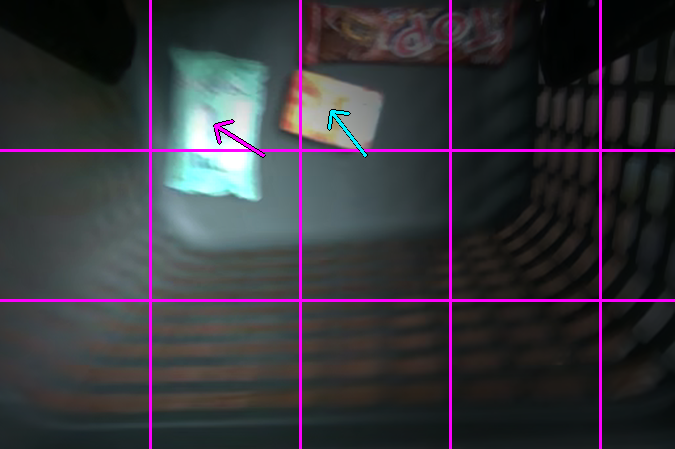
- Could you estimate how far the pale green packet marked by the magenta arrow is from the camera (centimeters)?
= 38.2
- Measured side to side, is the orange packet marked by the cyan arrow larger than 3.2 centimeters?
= yes
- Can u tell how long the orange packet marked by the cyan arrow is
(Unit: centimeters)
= 8.5
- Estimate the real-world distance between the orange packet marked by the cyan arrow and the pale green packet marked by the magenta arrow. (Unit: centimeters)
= 10.4
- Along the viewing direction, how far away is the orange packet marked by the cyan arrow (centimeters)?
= 37.5
